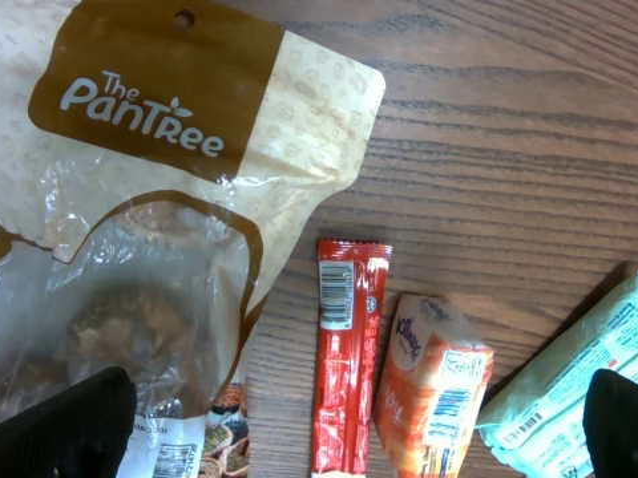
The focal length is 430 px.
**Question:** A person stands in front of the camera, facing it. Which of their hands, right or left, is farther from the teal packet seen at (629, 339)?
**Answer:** Right

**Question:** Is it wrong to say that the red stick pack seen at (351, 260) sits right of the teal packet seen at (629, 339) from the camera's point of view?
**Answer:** Yes

